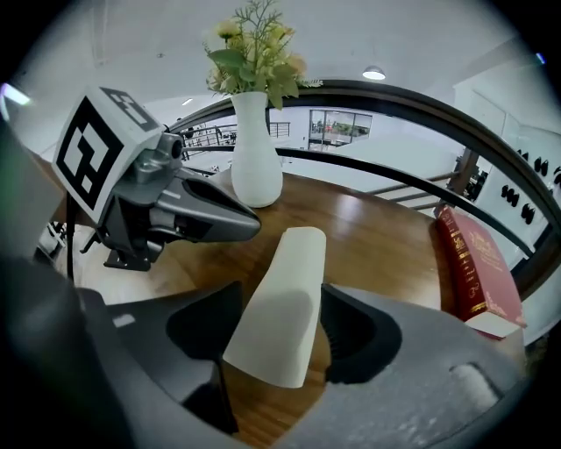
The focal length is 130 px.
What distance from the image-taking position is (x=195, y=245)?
19.3cm

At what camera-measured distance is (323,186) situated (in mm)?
335

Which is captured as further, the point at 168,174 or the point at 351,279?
the point at 351,279

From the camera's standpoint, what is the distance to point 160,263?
164 millimetres

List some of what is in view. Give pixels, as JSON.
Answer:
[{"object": "glasses case", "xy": [280, 307]}]

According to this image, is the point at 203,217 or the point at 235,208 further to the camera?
the point at 235,208

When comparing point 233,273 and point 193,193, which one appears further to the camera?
point 233,273

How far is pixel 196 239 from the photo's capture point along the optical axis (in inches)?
4.20

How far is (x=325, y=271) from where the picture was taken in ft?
0.515

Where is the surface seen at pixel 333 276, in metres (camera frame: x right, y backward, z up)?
(0.067, -0.150, -0.069)

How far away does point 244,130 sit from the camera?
0.184 meters

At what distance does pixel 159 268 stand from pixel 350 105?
21.52 inches

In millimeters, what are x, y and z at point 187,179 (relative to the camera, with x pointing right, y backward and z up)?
(-93, -114, 42)

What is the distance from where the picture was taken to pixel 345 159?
0.365 meters

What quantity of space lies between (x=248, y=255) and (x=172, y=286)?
0.116m

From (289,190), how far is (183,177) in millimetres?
241

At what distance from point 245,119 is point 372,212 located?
29.3cm

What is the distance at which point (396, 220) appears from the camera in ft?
0.733
